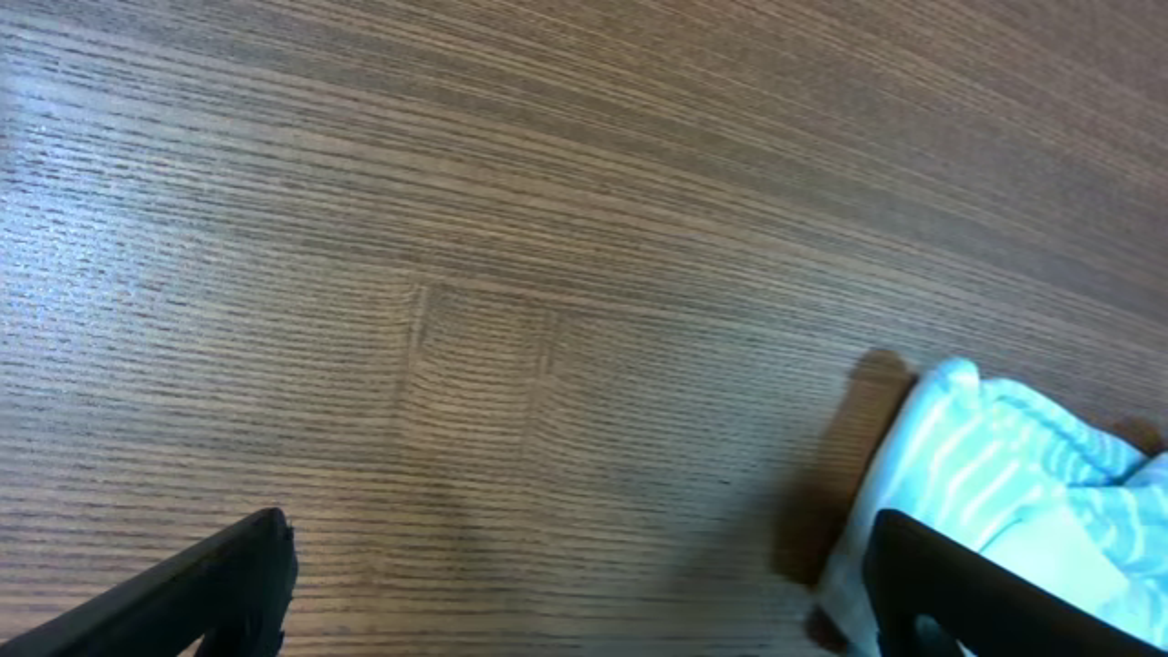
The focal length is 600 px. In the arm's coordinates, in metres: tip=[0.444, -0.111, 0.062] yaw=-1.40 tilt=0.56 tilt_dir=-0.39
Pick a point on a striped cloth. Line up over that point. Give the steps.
Striped cloth: at (1024, 482)
Going straight down, the gripper lands at: (497, 454)
Error right in the picture ≈ 0.191 m
Error up in the picture ≈ -0.019 m
Picture right, in the arm's axes = (cos(yaw), sin(yaw)) = (cos(-1.40), sin(-1.40)) = (0.170, -0.985)
Picture up, in the arm's axes = (-sin(yaw), cos(yaw)) = (0.985, 0.170)
Move = error right * picture right + error up * picture up = 0.191 * (0.170, -0.985) + (-0.019) * (0.985, 0.170) = (0.014, -0.191) m
Goal = tip + move = (0.444, -0.111) + (0.014, -0.191) = (0.458, -0.302) m
Length of the move = sqrt(0.014^2 + (-0.191)^2) = 0.192 m
Lined up before moving (within 0.02 m)? 0.192 >= 0.02, so no
